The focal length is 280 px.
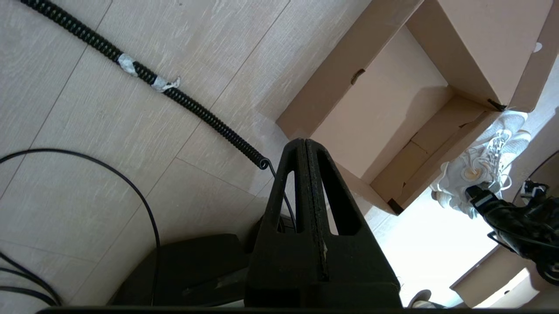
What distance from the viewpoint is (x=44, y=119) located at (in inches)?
18.30

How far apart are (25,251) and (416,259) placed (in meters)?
1.111

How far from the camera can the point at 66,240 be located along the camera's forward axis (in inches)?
23.20

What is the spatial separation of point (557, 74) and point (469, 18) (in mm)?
531

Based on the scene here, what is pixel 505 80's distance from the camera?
555 millimetres

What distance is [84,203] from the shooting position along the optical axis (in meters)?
0.558

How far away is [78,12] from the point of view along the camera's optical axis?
40.6cm

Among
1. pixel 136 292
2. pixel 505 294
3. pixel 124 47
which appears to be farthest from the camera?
pixel 505 294

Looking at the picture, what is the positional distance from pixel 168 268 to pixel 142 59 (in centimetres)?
37.2

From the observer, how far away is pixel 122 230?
61.2 cm

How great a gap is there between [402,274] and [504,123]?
661mm

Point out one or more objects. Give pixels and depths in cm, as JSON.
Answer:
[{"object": "shoebox", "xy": [379, 126], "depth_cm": 65.5}]

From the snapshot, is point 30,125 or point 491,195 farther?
point 491,195

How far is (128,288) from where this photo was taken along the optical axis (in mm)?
615

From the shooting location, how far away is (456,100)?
657 millimetres

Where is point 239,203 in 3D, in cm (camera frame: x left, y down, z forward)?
(8.7, 9.8, 65.8)

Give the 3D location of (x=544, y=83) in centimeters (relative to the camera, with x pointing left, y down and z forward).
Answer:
(-52.6, -15.3, 55.6)

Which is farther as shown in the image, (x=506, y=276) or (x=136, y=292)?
(x=506, y=276)
